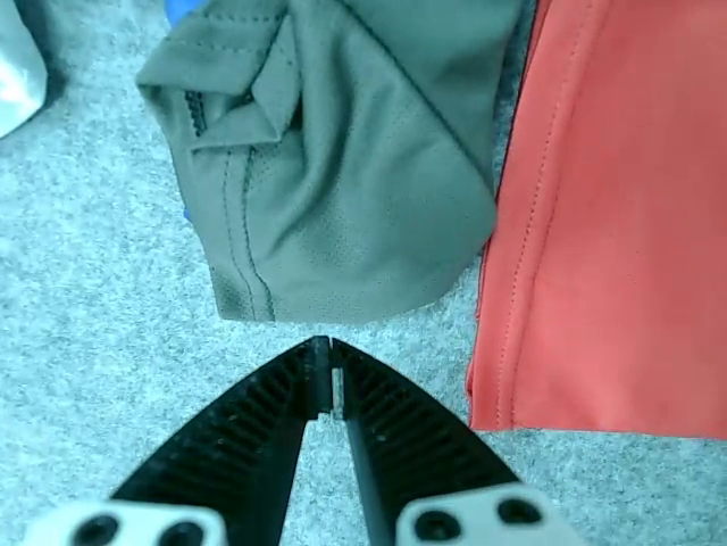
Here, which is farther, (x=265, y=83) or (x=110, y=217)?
(x=110, y=217)

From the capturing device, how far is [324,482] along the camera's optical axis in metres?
0.214

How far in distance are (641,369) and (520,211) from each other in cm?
8.0

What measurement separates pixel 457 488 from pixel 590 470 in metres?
0.158

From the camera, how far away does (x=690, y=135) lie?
170mm

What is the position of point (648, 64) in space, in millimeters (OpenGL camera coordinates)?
(95, 64, -164)

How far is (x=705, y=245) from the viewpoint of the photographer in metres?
0.181

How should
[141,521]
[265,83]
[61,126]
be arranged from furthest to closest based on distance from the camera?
[61,126], [265,83], [141,521]

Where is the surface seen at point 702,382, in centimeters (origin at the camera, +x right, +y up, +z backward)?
(13.6, -4.4, -19.8)

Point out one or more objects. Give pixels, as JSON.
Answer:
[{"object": "crumpled olive shirt", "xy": [341, 148]}]

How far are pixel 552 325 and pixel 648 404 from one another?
5.1 centimetres

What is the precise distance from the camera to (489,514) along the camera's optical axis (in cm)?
7.3

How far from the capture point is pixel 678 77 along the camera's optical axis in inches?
6.47

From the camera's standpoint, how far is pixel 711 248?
18.1 centimetres

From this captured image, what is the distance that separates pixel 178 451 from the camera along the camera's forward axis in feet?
0.297

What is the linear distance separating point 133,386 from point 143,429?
0.066 feet

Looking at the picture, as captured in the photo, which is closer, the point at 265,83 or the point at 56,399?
the point at 265,83

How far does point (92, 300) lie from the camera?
199mm
